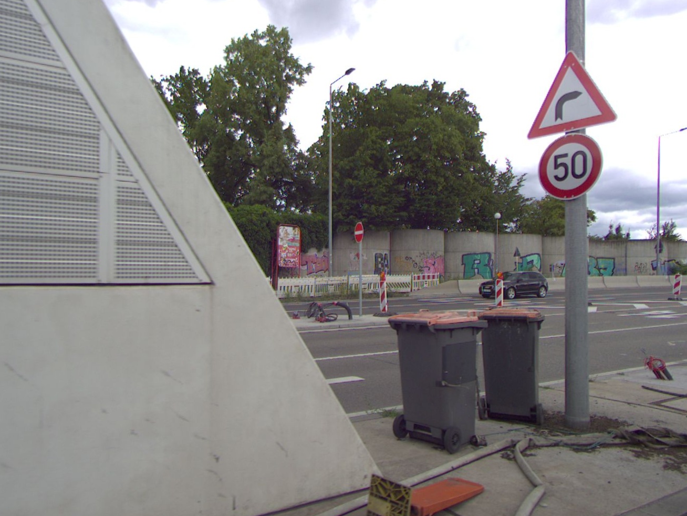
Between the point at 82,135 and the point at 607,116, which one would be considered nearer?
the point at 82,135

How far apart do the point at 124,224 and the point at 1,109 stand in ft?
2.39

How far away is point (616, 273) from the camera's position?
40741mm

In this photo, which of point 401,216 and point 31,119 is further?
point 401,216

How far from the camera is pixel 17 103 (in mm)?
2245

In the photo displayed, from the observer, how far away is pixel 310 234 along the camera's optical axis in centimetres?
3494

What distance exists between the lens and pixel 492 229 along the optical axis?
145ft

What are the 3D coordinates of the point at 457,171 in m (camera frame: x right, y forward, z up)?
(8.11, 38.81, 6.06)

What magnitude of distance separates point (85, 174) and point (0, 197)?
1.29 feet

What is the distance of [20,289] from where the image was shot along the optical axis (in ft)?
7.34

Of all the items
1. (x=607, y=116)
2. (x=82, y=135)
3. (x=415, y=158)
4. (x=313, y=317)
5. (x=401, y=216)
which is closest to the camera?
(x=82, y=135)

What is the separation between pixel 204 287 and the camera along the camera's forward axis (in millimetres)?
2766

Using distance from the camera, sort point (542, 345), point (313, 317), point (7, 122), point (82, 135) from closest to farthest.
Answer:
point (7, 122), point (82, 135), point (542, 345), point (313, 317)

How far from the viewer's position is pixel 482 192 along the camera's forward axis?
45.1 metres

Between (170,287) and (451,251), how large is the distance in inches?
1556

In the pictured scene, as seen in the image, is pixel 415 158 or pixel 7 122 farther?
pixel 415 158

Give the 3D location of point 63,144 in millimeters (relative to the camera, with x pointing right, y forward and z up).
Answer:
(-1333, 2335, 519)

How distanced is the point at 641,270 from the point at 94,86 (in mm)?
54142

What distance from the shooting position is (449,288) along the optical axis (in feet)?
104

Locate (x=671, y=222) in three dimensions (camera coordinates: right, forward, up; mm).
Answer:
(30661, 52682, 3224)

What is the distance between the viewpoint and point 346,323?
542 inches

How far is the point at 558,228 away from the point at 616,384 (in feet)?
148

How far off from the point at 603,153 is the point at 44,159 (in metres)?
4.49
